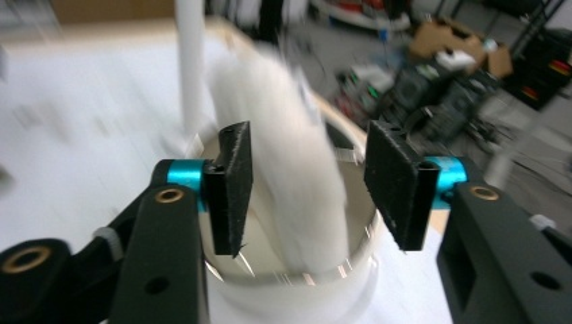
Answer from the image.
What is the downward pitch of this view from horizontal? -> 43 degrees
